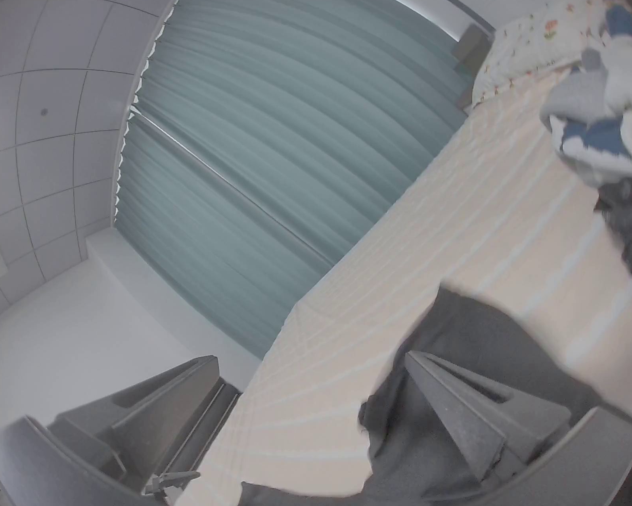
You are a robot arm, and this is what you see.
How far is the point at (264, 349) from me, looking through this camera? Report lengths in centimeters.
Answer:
221.4 centimeters.
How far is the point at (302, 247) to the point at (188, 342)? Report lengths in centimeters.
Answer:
172.9 centimeters.
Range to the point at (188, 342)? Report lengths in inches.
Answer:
76.3 inches.
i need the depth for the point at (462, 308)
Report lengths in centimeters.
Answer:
23.3 centimeters.
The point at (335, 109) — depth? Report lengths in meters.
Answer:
1.100 meters.
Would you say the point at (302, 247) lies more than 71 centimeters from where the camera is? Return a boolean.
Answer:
True
